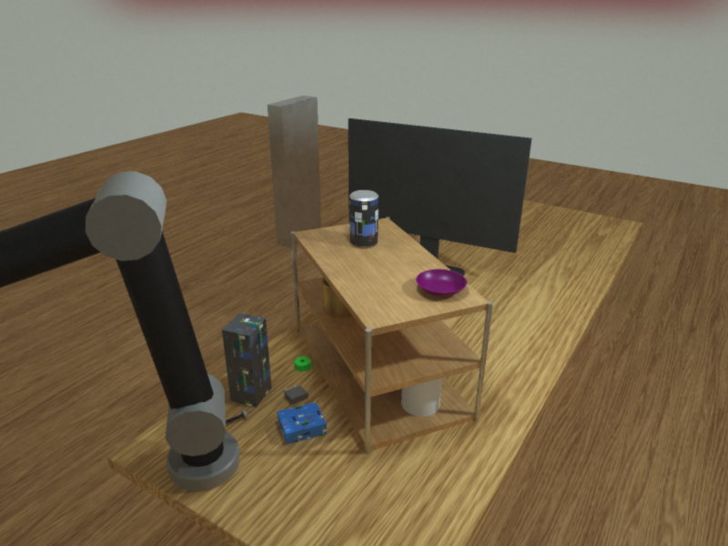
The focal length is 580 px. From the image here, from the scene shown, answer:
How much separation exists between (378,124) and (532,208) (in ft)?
3.17

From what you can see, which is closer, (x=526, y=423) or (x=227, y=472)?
(x=227, y=472)

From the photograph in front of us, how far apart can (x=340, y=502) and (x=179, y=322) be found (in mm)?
440

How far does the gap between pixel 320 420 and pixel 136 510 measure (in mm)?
1038

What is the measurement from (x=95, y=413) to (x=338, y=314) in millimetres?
1462

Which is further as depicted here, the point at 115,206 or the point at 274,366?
the point at 274,366

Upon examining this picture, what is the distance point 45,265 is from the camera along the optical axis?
34.62 inches

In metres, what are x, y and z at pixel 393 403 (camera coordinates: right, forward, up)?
(0.065, 1.294, -0.289)

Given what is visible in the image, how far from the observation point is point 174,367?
990mm

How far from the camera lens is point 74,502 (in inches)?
75.48

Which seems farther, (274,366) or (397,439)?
(274,366)

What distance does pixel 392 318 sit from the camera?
3.562 feet

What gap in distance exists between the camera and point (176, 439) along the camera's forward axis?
103.7 centimetres

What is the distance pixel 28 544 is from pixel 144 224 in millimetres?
1465

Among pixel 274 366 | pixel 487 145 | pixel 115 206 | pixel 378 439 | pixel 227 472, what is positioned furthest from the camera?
pixel 487 145

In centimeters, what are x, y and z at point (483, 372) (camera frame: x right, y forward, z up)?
(24.7, 120.7, -20.6)

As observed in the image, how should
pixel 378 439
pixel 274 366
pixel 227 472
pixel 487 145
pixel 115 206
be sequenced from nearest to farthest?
pixel 115 206
pixel 227 472
pixel 378 439
pixel 274 366
pixel 487 145

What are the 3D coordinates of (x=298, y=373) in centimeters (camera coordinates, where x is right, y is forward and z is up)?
(-15.7, 141.3, -24.3)

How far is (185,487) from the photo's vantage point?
108.7cm

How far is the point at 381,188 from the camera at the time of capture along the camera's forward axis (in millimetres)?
1803

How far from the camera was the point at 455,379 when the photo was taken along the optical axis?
1394 millimetres

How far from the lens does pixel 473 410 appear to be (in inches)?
50.15

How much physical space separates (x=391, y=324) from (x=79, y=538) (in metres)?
1.38
